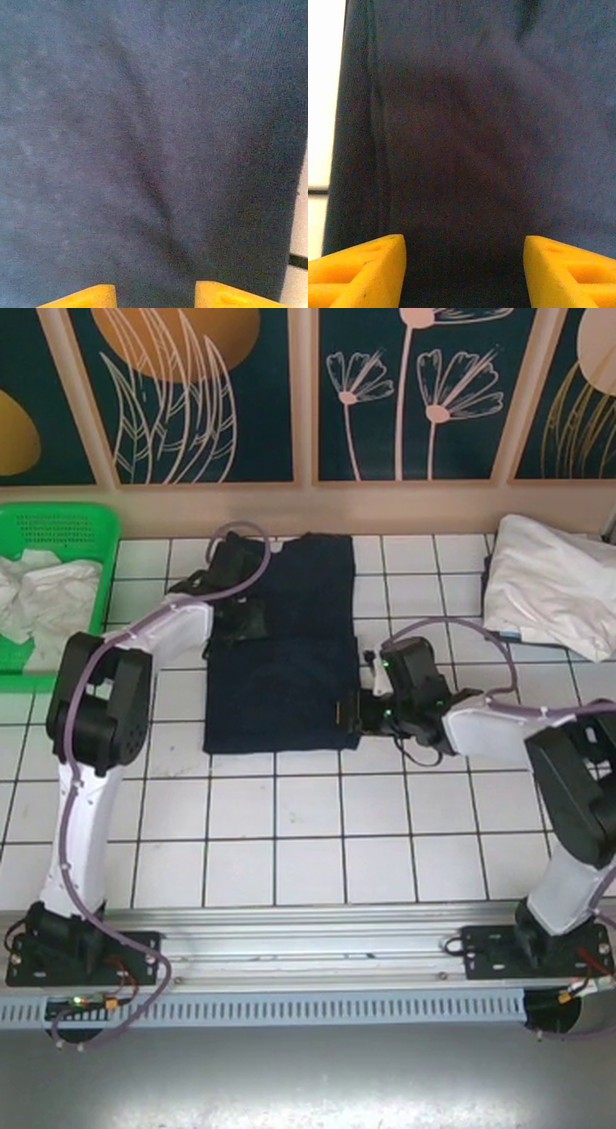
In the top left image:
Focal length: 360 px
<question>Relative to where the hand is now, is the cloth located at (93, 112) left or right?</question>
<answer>left</answer>
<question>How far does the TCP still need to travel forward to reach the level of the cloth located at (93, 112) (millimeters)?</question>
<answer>88mm</answer>
